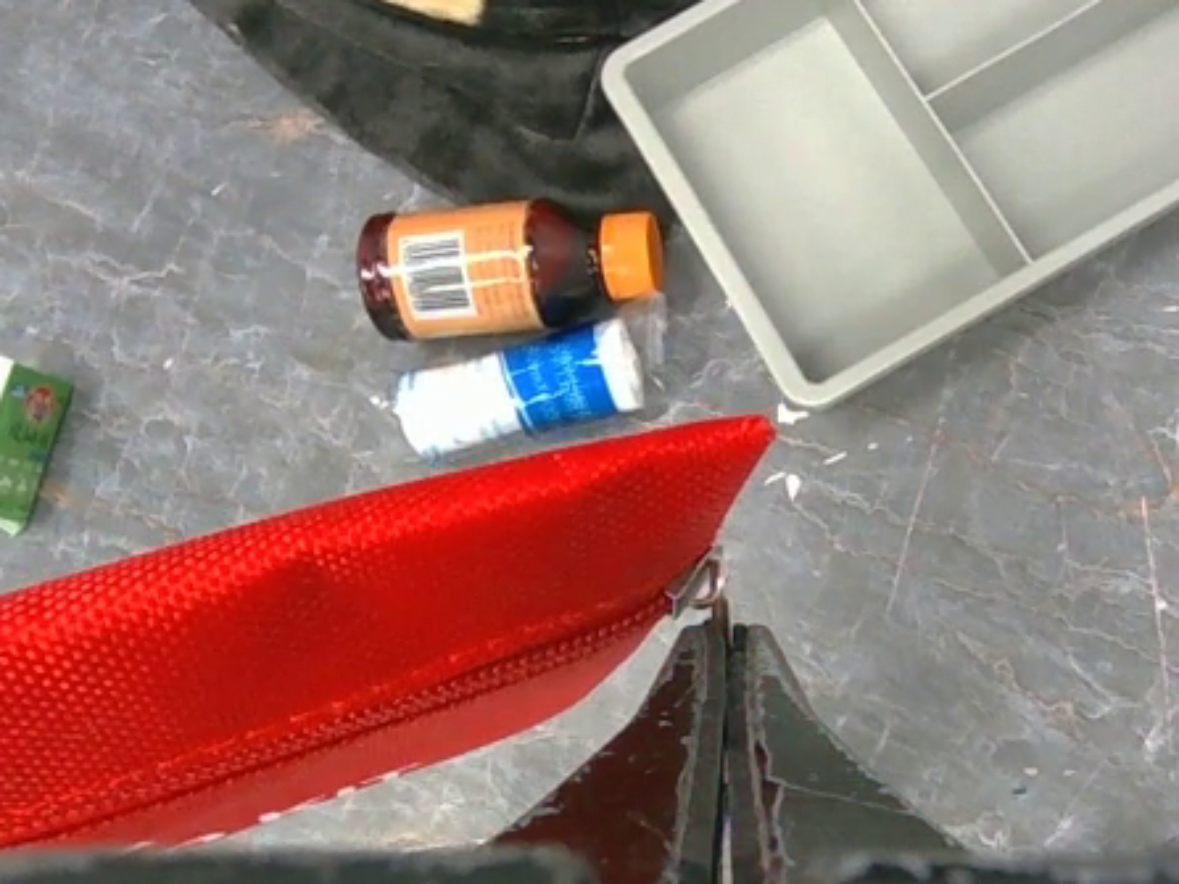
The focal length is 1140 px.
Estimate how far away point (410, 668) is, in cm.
12.6
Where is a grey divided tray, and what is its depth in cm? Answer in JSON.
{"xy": [998, 67], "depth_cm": 38.2}
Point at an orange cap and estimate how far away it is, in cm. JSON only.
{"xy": [626, 230], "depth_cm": 37.9}
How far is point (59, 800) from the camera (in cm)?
11.3
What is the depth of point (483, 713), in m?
0.144
